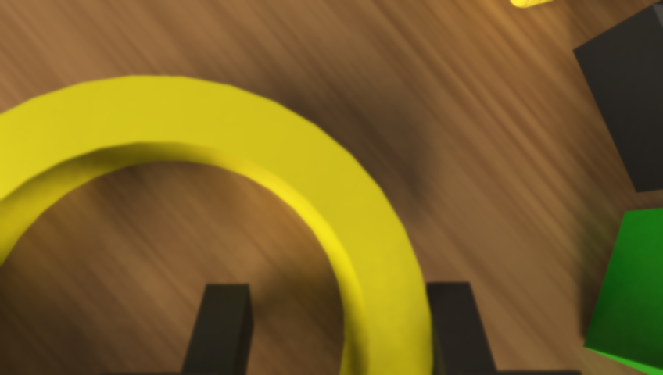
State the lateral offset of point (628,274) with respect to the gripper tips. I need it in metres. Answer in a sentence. Relative to the jaws, the side-to-side position of point (628,274) is 0.07 m to the right.
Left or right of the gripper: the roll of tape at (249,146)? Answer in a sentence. The side of the gripper that the roll of tape at (249,146) is on is the left.
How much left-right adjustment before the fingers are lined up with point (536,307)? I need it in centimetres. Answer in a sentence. The left-right offset of point (536,307) with respect to the end effector is 5 cm to the right.
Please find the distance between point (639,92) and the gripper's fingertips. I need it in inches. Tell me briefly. Straight-line range from the fingertips to point (639,92): 3 in.
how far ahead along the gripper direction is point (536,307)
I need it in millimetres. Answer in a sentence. Along where the gripper points, the separation between its tips and point (536,307) is 13 mm.
